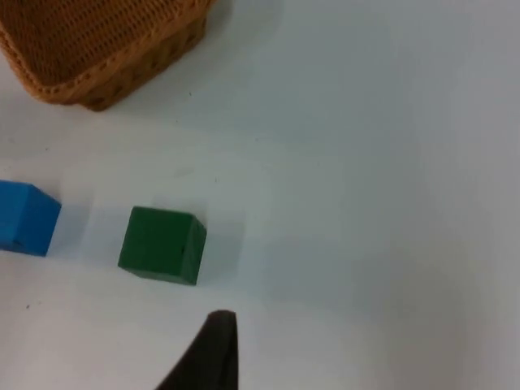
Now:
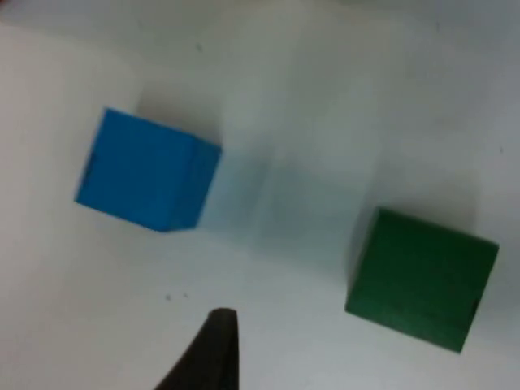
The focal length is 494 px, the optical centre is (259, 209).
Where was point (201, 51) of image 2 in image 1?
[51, 153]
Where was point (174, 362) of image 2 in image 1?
[28, 344]
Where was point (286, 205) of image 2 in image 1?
[101, 231]
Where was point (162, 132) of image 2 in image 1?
[14, 187]
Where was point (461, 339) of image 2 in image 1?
[178, 267]
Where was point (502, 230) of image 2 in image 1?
[222, 225]
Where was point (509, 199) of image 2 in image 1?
[224, 208]
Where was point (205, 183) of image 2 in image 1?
[49, 223]
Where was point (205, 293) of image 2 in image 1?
[50, 294]
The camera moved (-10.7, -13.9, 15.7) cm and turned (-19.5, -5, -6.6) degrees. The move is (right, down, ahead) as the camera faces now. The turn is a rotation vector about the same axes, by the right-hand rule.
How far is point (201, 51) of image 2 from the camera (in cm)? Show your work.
In image 1: (51, 153)
Lens distortion: small
Corrected for the turn = (51, 153) rotated by (19.5, 5, 6.6) degrees = (99, -50)
Shift in x = 99 − 201 = -102 px
Pixels from centre = 99 − 259 = -160 px
Depth = (focal length × move right − pixels from centre × move ahead) ÷ shift = (494 × (-10.7) − (-160) × 15.7) ÷ (-102) = (-5285.8 − (-2512)) ÷ (-102) = -2773.8 ÷ (-102) = 27.2 cm
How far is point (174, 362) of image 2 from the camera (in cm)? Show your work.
In image 1: (28, 344)
Lens distortion: small
Corrected for the turn = (28, 344) rotated by (19.5, 5, 6.6) degrees = (80, 148)
Shift in y = 148 − 362 = -214 px
Pixels from centre = 148 − 209 = -61 px
Depth = (focal length × move down − pixels from centre × move ahead) ÷ shift = (494 × (-13.9) − (-61) × 15.7) ÷ (-214) = (-6866.6 − (-957.7)) ÷ (-214) = -5908.9 ÷ (-214) = 27.6 cm
